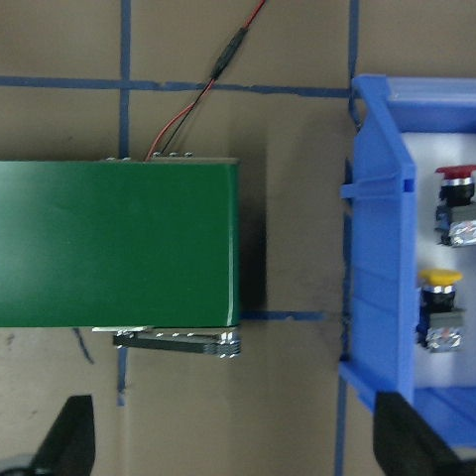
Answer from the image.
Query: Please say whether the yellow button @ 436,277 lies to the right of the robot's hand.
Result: Yes.
